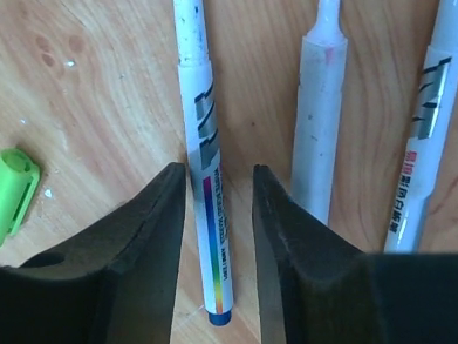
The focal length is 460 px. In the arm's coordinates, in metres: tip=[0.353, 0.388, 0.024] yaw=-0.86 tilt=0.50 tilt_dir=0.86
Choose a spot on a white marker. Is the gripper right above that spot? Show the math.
White marker: at (445, 54)
Where the gripper would land: (218, 176)
Error right in the image ≈ 0.063 m
Error up in the image ≈ 0.044 m
Image right, in the arm's axes = (cos(yaw), sin(yaw)) = (cos(-0.86), sin(-0.86)) = (0.652, -0.758)
Image up, in the arm's axes = (-sin(yaw), cos(yaw)) = (0.758, 0.652)
Move = error right × image right + error up × image up = 0.063 × (0.652, -0.758) + 0.044 × (0.758, 0.652) = (0.074, -0.019) m
Target = tip + move = (0.353, 0.388) + (0.074, -0.019) = (0.427, 0.369) m
Length of the move = √(0.074² + (-0.019)²) = 0.076 m
Lined up (within 0.02 m)? 0.076 ≥ 0.02, so no
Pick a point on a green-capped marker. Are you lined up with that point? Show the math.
Green-capped marker: at (15, 175)
Where the gripper would land: (218, 176)
Error right in the image ≈ -0.067 m
Error up in the image ≈ 0.000 m
Image right, in the arm's axes = (cos(yaw), sin(yaw)) = (cos(-0.86), sin(-0.86)) = (0.652, -0.758)
Image up, in the arm's axes = (-sin(yaw), cos(yaw)) = (0.758, 0.652)
Move = error right × image right + error up × image up = -0.067 × (0.652, -0.758) + 0.000 × (0.758, 0.652) = (-0.044, 0.051) m
Target = tip + move = (0.353, 0.388) + (-0.044, 0.051) = (0.309, 0.439) m
Length of the move = √((-0.044)² + 0.051²) = 0.067 m
Lined up (within 0.02 m)? 0.067 ≥ 0.02, so no
